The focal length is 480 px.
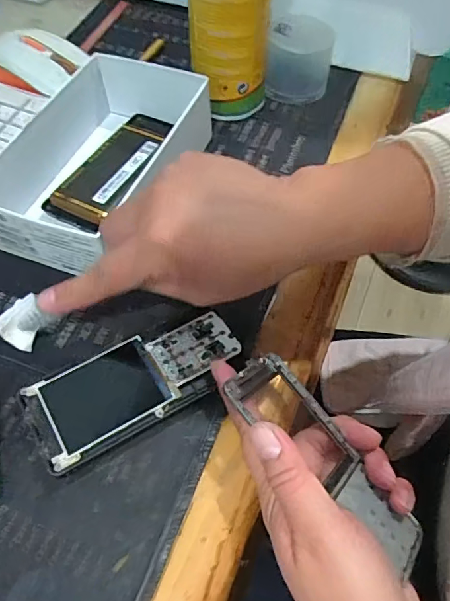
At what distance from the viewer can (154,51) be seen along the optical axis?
19.15 inches

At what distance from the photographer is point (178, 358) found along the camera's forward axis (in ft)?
0.96

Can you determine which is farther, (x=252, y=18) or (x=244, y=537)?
(x=252, y=18)

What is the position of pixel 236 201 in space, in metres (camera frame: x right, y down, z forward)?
(0.006, -0.051, 0.251)

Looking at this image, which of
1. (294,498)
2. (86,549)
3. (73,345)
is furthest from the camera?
(73,345)

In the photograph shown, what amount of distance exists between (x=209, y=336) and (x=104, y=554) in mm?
134

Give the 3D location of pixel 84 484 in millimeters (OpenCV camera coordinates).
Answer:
(-78, 102, 261)

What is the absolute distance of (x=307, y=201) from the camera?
0.854 ft

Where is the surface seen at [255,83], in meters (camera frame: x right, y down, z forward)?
(0.025, -0.179, 0.410)

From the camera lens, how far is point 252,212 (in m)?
0.25

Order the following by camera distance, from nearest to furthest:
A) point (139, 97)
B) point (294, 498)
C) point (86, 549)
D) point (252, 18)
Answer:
point (294, 498)
point (86, 549)
point (252, 18)
point (139, 97)

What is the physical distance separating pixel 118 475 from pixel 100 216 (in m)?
0.18

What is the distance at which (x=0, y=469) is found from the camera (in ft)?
0.86

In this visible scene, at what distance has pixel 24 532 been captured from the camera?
24.8cm

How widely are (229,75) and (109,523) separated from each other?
343 millimetres

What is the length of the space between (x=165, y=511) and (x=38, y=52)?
39.3 cm

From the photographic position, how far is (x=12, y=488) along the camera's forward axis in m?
0.26

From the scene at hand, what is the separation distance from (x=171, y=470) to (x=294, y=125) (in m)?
0.32

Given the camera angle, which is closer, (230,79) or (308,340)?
(308,340)

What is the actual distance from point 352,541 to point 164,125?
0.34 metres

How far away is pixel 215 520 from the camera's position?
0.26m

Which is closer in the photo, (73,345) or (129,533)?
(129,533)

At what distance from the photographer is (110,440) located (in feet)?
0.87
